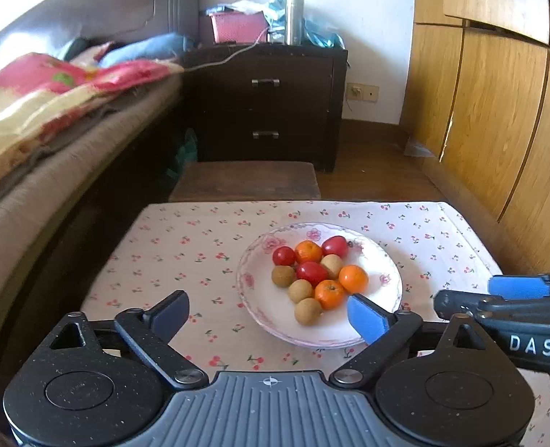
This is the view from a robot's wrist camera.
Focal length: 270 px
point (x=438, y=143) z distance from camera	97 centimetres
point (x=351, y=112) distance from lens	128 centimetres
distance camera to point (x=435, y=47)	84 centimetres
